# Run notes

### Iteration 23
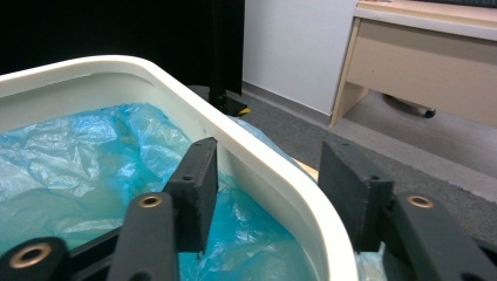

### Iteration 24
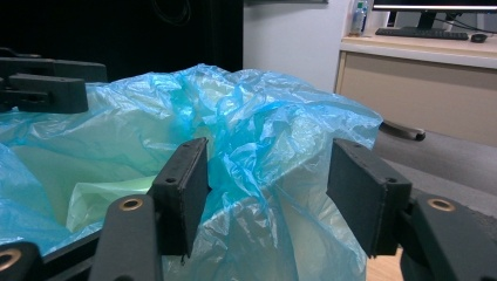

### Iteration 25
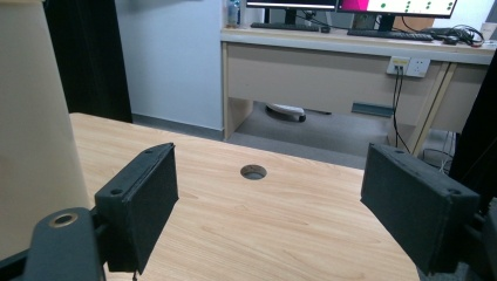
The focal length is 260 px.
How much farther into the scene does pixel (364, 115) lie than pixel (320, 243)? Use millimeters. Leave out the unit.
1082

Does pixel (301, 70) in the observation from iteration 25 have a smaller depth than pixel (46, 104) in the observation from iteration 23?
nope

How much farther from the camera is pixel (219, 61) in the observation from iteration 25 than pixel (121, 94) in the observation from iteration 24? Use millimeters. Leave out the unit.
1359

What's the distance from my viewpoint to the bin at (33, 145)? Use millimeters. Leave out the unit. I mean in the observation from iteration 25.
151

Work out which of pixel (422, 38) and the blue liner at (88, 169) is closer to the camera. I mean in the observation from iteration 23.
blue liner at (88, 169)

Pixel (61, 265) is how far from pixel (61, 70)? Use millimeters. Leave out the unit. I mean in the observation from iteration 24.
205

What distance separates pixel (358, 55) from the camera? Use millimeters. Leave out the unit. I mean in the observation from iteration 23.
1361

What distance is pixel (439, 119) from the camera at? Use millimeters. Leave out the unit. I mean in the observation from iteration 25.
1295

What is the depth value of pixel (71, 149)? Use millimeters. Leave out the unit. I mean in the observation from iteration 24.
178

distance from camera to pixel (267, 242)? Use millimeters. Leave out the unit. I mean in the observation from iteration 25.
340

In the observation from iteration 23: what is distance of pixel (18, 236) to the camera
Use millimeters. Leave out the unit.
118

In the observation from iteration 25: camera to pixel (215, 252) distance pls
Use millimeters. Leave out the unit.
323

